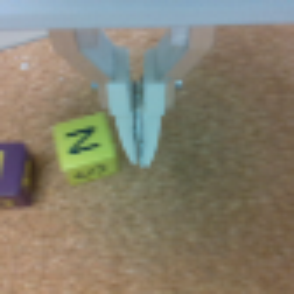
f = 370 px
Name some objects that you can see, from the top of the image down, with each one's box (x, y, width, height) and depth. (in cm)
- yellow-green letter cube: [52, 112, 67, 74]; 24.0 cm
- purple cube: [0, 144, 32, 62]; 23.2 cm

